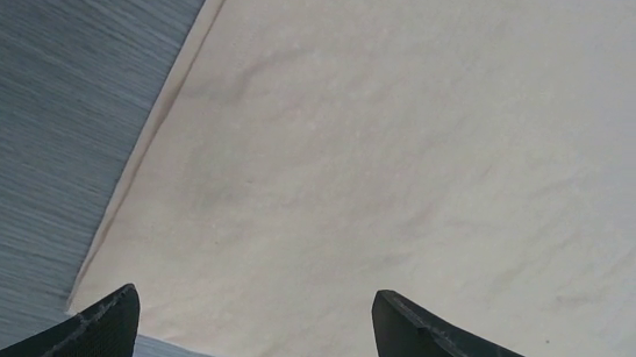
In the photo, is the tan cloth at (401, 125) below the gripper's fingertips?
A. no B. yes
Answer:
A.
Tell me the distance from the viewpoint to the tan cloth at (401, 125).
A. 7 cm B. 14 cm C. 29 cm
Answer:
C.
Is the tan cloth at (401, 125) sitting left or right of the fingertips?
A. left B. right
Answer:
B.
